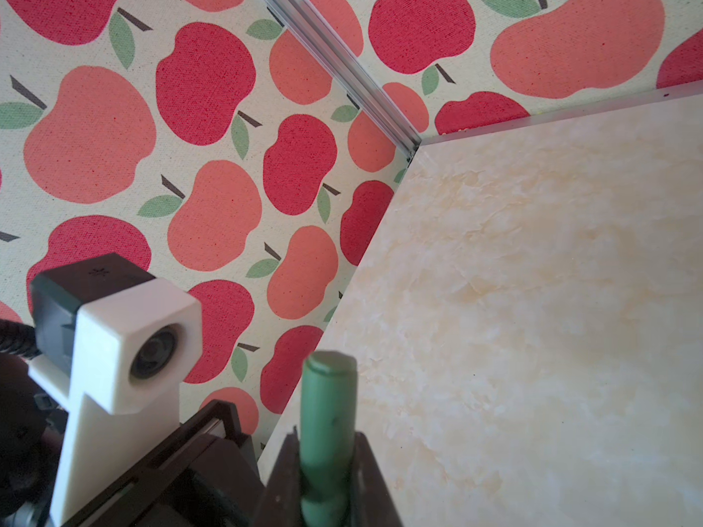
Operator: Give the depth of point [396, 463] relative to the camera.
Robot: The camera is 42.2 centimeters from point [396, 463].
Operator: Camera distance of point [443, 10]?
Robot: 48.1 centimeters, roughly.
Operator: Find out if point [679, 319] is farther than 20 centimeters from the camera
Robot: Yes.
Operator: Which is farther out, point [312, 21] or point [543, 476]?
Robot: That's point [312, 21].
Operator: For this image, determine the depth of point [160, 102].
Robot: Maybe 49.3 centimeters.
